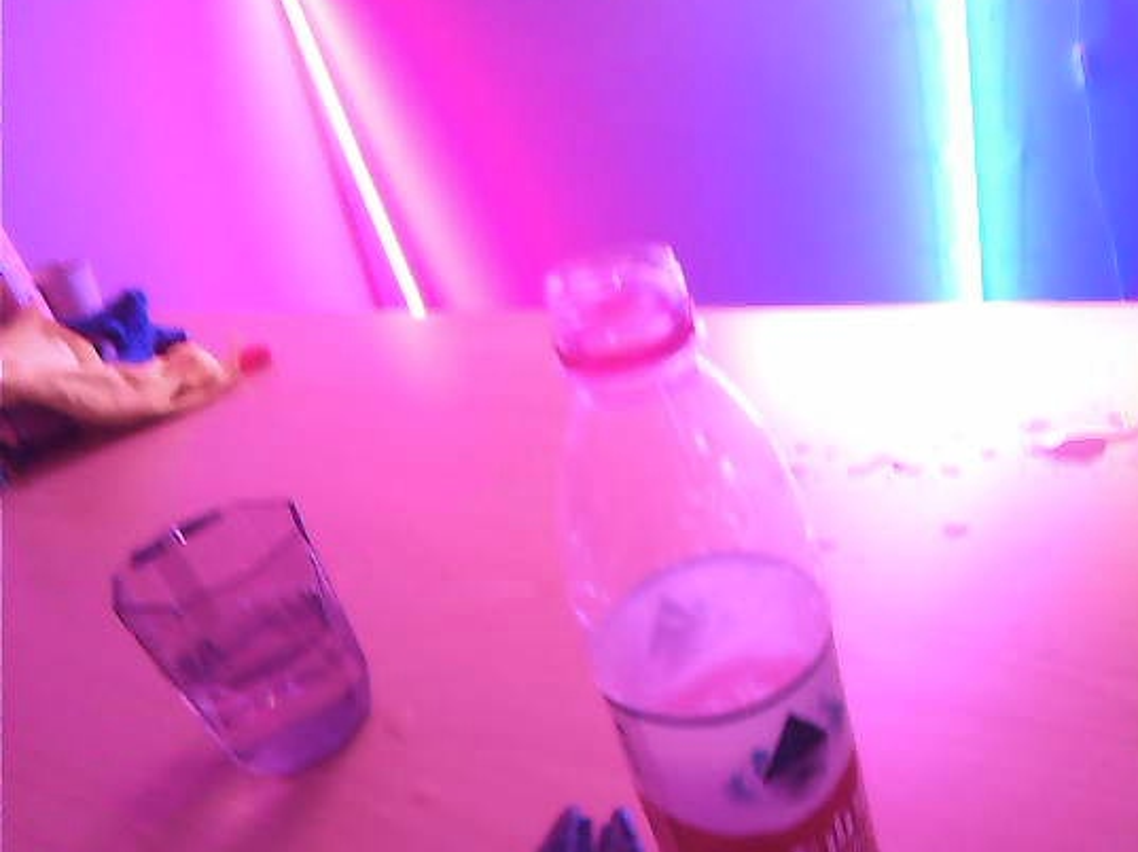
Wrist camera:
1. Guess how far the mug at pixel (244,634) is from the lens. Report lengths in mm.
Its depth is about 398 millimetres.
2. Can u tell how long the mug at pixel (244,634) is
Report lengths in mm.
I make the mug at pixel (244,634) about 123 millimetres.
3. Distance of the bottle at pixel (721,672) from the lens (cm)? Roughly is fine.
Maybe 23 centimetres.
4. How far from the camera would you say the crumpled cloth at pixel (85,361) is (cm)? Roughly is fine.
Around 93 centimetres.
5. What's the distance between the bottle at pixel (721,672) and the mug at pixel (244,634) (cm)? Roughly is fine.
It comes to 26 centimetres.
